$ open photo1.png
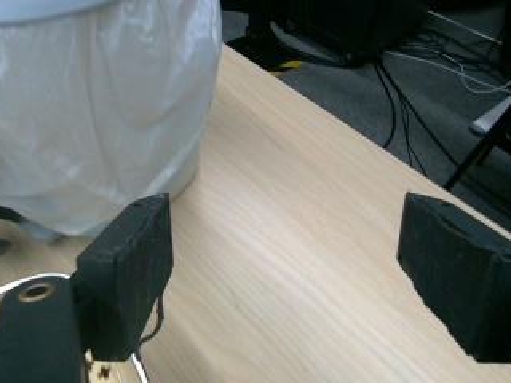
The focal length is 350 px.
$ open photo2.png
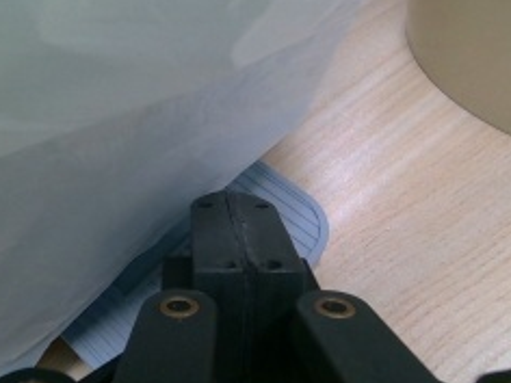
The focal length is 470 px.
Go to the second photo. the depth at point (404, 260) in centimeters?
12.6
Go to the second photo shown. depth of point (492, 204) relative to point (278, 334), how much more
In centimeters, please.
5.8
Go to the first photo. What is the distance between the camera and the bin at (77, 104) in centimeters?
22.4
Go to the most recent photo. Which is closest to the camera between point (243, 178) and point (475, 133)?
point (243, 178)
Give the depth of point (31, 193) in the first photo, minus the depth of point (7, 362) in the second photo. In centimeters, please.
18.8
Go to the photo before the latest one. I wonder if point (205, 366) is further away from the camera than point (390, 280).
No.
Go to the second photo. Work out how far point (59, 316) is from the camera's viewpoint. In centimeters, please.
8.5
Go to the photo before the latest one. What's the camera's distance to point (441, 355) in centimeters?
32.8
